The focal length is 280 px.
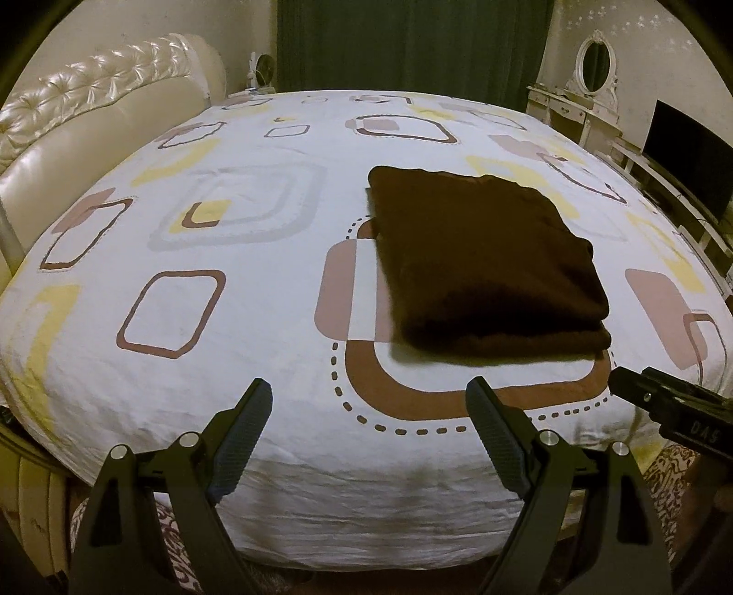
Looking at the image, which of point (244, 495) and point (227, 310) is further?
point (227, 310)

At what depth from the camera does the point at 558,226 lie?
24.0 cm

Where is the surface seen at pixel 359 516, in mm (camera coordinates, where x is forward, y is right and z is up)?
(122, -5, -113)

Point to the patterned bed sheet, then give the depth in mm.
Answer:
(257, 284), 229 mm

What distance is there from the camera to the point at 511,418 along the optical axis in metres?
0.080

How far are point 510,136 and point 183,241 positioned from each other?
87.8 cm

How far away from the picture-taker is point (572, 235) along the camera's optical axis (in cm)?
21.6

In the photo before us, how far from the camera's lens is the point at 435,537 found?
114 millimetres

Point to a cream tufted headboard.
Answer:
(92,100)

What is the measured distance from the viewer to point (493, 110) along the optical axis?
3.443 feet

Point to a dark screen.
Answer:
(687, 155)

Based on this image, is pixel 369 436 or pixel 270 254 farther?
pixel 270 254

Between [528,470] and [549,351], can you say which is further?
[549,351]

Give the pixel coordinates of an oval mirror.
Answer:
(595, 63)

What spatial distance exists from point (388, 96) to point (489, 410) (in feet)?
4.410

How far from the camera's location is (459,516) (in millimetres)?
121

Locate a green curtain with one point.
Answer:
(412,41)

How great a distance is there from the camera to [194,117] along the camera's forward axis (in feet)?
2.842

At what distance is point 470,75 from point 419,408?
3.053 metres

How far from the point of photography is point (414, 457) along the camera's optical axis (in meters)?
0.144

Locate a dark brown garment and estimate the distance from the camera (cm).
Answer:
[481,270], 18.1 cm

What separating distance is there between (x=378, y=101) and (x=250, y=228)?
0.948 metres

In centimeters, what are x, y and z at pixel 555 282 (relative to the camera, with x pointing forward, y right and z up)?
(18.9, 14.8, 2.0)
